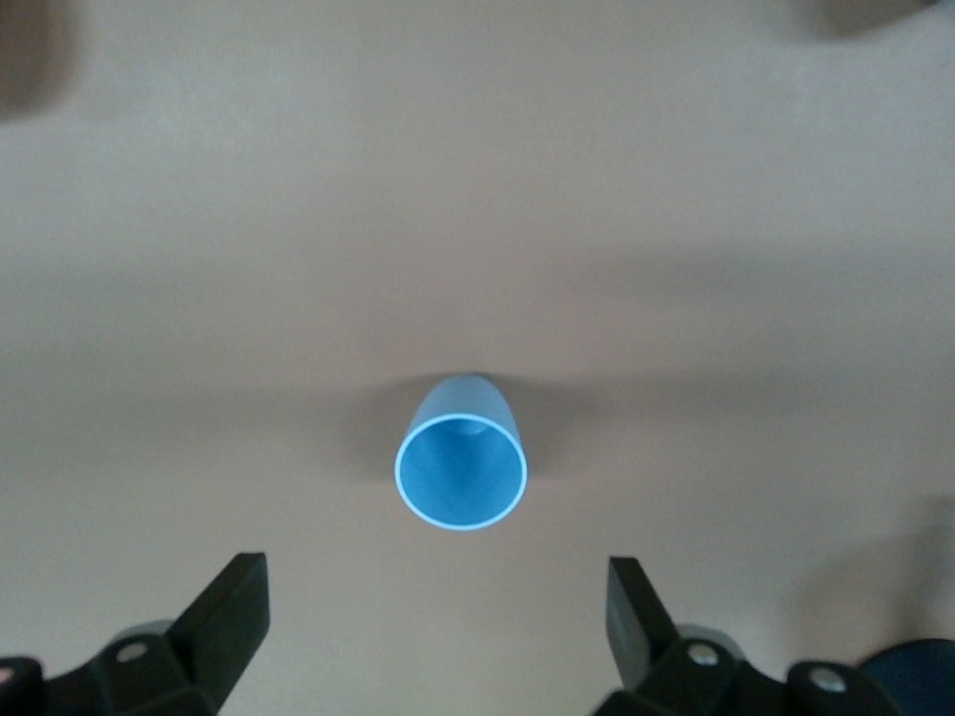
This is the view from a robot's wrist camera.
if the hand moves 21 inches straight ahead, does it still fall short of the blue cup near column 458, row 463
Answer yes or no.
no
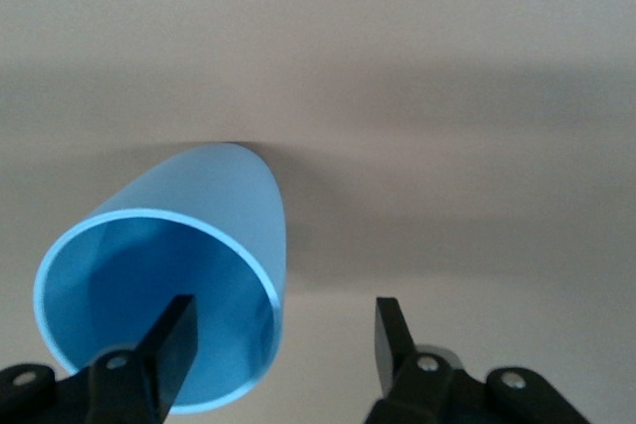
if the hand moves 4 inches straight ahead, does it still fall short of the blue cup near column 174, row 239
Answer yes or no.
no
